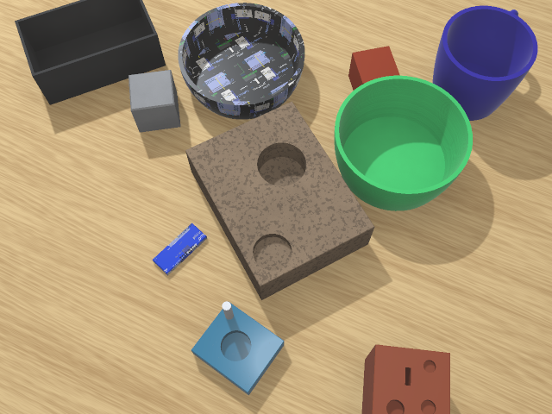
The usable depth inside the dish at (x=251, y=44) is 1.4 inches.
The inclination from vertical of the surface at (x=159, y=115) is 0 deg.
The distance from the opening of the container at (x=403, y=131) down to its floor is 2.2 inches.
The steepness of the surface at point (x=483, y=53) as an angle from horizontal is 82 deg.
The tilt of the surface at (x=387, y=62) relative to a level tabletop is 0 deg.
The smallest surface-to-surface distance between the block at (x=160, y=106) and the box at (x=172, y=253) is 4.6 inches.
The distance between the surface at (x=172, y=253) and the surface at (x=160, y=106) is 5.9 inches.
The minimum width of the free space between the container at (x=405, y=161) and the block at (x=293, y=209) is 0.3 inches.
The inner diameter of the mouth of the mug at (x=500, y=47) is 3.3 inches.
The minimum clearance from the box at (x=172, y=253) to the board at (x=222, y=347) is 2.6 inches.
